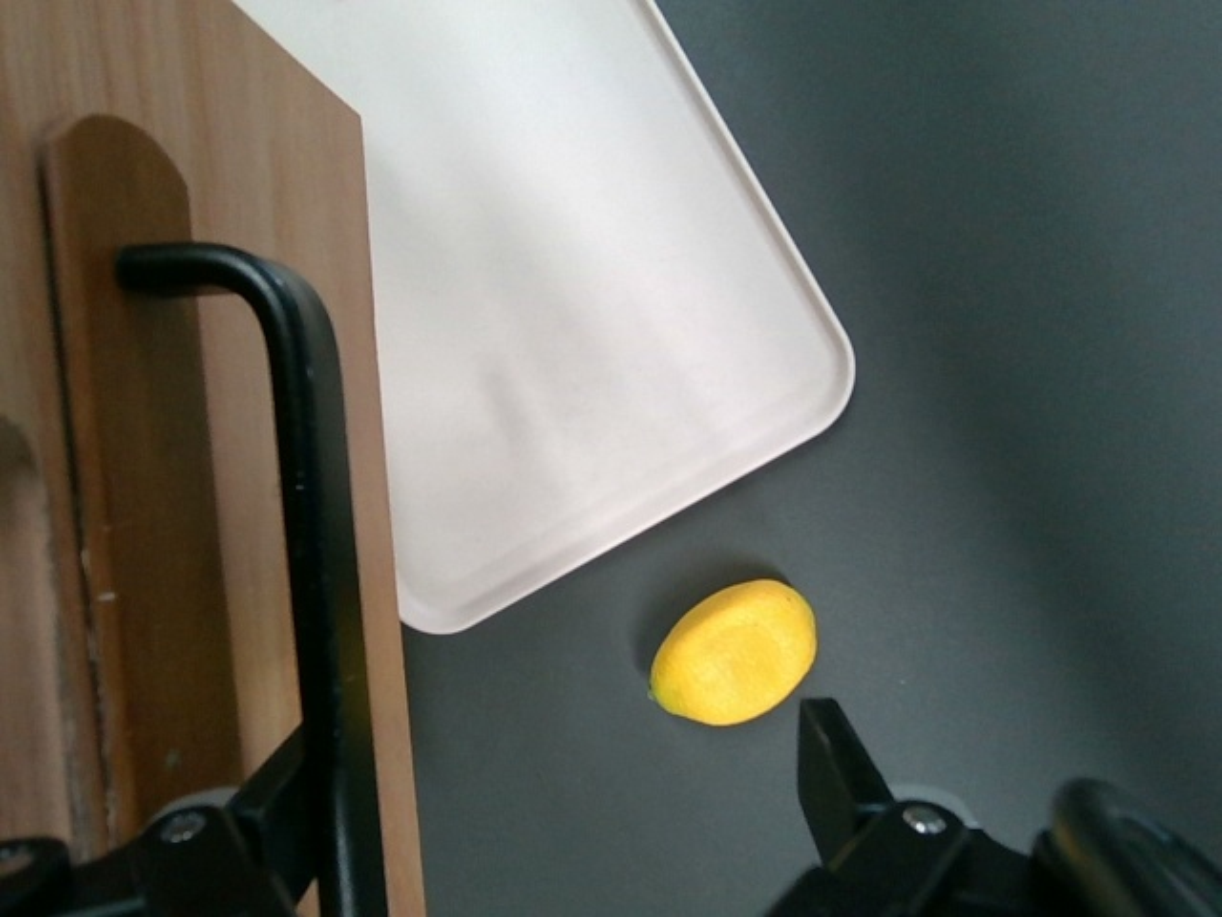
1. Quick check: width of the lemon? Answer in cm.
I'd put it at 8.2 cm.
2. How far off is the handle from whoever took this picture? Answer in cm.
Depth: 11.6 cm.
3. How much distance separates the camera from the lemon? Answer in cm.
The lemon sits about 33.9 cm away.
